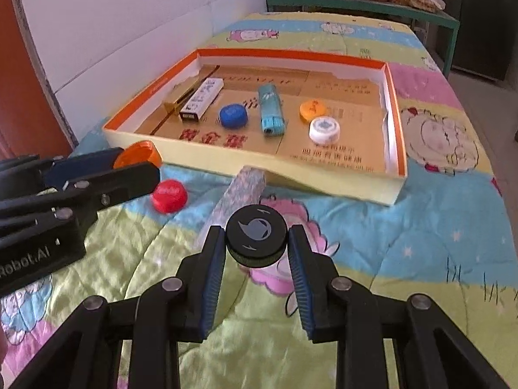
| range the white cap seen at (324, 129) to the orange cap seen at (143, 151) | 7 inches |
